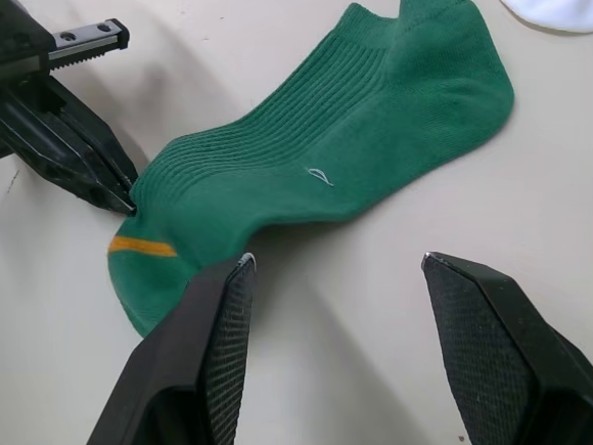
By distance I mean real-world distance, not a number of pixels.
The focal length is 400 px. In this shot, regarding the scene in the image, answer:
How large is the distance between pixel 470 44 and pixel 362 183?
79 millimetres

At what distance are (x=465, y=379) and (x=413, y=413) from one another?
50mm

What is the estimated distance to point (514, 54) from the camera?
174 mm

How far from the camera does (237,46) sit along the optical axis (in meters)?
0.217

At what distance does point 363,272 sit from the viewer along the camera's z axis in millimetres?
144

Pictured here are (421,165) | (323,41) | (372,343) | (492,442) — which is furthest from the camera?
(323,41)

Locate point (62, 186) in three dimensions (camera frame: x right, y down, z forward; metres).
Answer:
(-0.098, -0.015, 0.169)

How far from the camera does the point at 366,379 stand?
0.128 metres

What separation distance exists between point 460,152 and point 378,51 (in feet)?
0.213

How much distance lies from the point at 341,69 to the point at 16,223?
0.174 m

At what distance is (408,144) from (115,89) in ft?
0.544

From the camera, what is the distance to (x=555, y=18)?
0.569 ft

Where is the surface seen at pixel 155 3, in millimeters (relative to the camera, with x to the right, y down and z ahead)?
(-89, -139, 252)

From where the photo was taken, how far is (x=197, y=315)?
7.0 cm

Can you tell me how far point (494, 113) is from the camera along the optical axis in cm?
16.0

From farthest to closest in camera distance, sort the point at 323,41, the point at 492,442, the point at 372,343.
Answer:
1. the point at 323,41
2. the point at 372,343
3. the point at 492,442

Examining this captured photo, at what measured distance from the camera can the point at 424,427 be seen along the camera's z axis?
11.8 cm

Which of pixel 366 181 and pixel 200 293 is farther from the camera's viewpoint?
pixel 366 181

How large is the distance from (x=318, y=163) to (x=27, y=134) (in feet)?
0.393

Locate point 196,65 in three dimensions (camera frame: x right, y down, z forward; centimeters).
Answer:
(-5.4, -8.5, 21.7)

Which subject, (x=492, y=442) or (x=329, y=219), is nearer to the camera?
(x=492, y=442)

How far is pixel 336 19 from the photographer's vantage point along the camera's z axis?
0.687 feet
